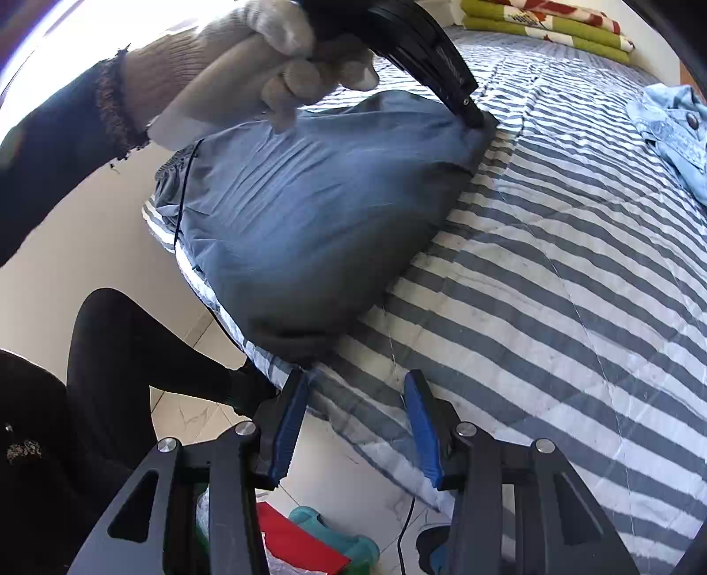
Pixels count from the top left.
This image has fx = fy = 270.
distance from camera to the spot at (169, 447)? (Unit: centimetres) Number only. 6.0
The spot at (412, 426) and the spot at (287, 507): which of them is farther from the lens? spot at (287, 507)
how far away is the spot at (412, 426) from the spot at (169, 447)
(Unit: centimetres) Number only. 8.4
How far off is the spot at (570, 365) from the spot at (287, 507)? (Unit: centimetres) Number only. 68.6
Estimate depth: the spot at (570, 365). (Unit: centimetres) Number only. 9.8
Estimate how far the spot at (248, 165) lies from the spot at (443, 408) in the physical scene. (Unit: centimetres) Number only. 32.1
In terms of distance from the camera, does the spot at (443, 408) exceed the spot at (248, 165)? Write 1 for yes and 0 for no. 0
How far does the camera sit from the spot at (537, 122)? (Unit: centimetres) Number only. 18.9
